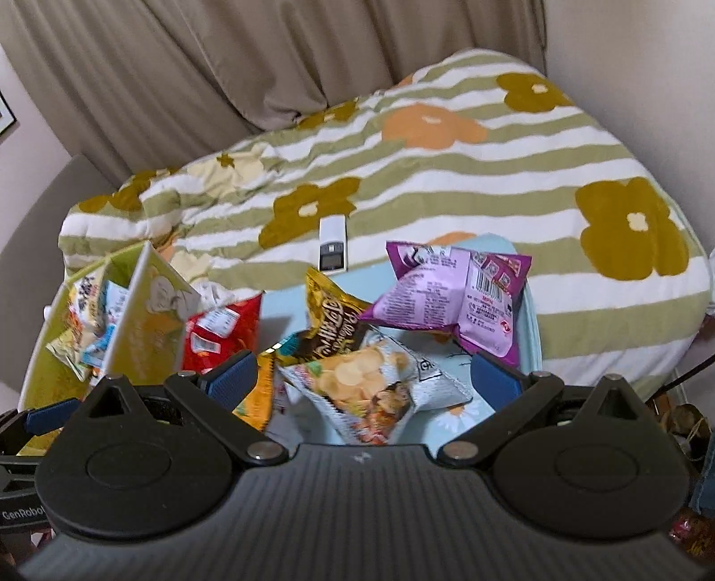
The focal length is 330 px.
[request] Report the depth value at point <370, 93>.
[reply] That's 119.4 cm.
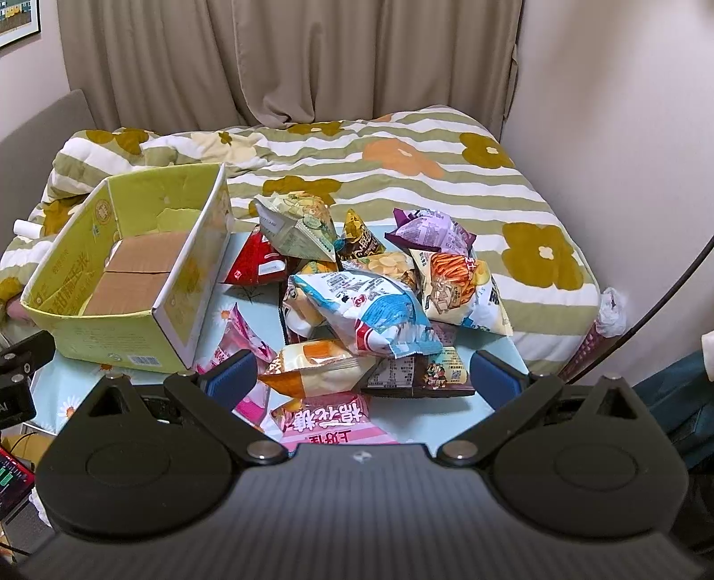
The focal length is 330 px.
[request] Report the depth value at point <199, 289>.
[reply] That's 39.7 cm.
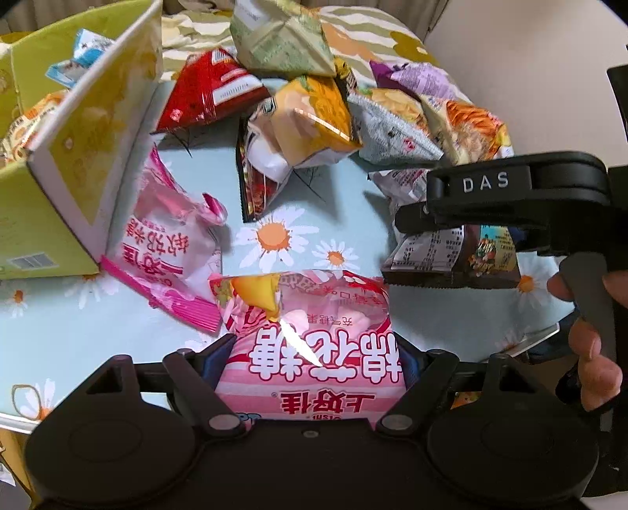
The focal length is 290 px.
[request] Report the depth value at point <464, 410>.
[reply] That's 6.0 cm.
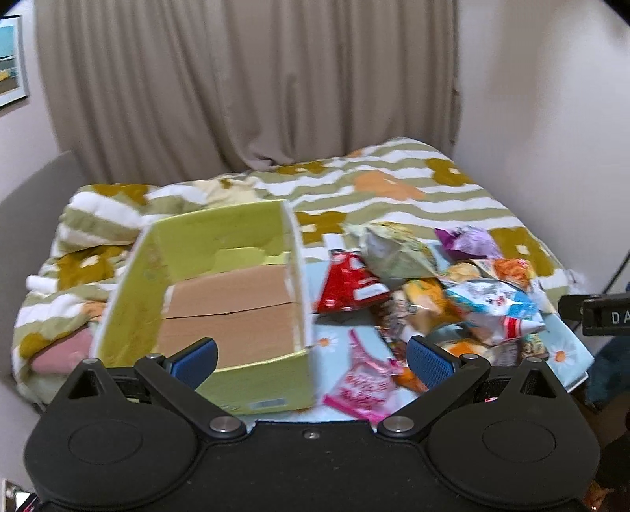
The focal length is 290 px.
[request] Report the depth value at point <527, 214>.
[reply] That's 102.3 cm.
